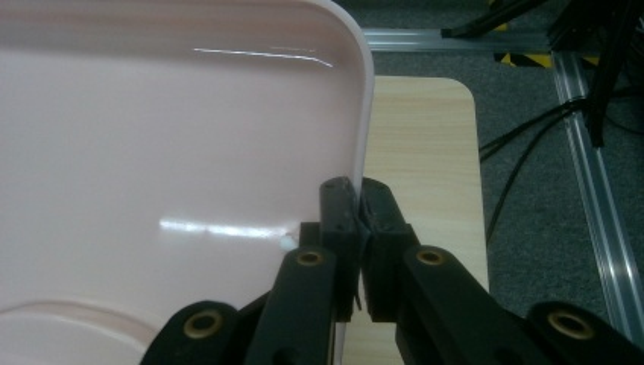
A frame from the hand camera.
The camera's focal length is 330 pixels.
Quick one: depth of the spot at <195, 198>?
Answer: Around 177 millimetres.
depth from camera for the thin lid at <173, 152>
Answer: Roughly 180 millimetres from the viewpoint.
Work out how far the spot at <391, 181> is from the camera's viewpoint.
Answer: 278 millimetres or so.
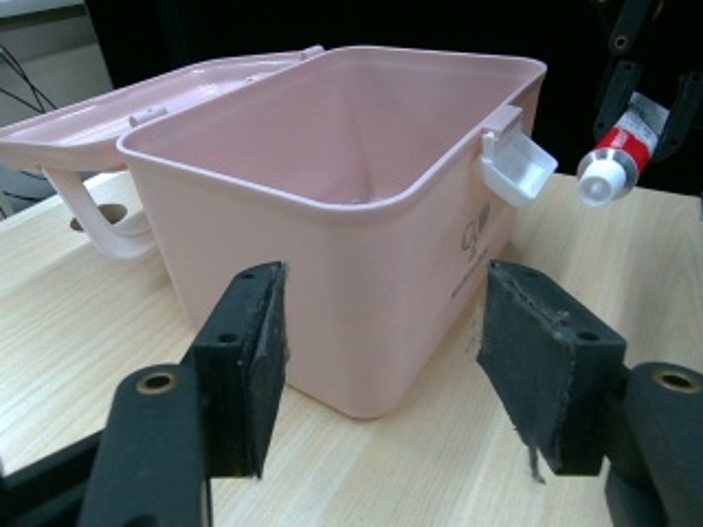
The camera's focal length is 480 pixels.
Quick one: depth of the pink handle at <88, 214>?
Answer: Around 302 millimetres.
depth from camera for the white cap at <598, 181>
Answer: Roughly 179 millimetres from the viewpoint.
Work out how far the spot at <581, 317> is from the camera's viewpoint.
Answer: 78 millimetres or so.
